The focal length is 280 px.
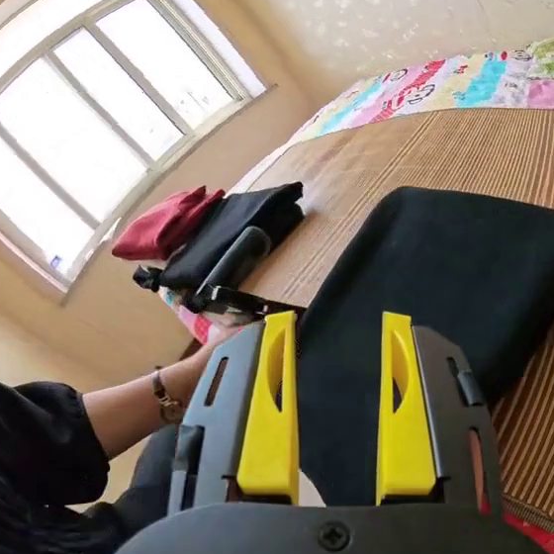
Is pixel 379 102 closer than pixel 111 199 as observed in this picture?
Yes

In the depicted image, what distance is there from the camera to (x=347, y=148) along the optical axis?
0.901 m

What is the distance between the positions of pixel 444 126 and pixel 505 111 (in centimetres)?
18.2

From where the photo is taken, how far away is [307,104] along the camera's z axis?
6.782 feet

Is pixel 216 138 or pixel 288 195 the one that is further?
pixel 216 138

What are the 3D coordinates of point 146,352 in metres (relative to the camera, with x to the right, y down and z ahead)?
(-0.946, 0.500, 1.855)

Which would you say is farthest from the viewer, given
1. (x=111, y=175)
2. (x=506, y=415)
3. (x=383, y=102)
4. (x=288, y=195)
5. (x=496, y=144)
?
(x=111, y=175)

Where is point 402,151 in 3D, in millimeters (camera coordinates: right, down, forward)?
(320, -351, 670)

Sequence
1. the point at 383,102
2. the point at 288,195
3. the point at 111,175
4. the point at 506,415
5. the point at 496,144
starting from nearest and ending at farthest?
the point at 506,415 < the point at 496,144 < the point at 288,195 < the point at 383,102 < the point at 111,175

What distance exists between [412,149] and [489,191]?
31.0 cm

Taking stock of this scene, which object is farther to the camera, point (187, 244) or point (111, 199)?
point (111, 199)

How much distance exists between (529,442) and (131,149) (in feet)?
7.477

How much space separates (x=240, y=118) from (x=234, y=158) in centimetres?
30.8

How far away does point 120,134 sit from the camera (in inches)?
66.09

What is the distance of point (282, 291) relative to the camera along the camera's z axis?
583 millimetres

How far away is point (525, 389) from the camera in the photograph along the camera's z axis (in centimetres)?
19.1

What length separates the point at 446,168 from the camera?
50.9 centimetres

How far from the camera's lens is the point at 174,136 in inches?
74.32

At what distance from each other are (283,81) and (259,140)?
0.545 metres

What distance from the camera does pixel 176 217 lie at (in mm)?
882

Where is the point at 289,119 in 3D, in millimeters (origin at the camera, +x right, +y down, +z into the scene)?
(51, -1238, 2037)

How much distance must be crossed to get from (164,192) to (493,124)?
5.954 ft

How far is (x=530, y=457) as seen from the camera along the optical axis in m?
0.147
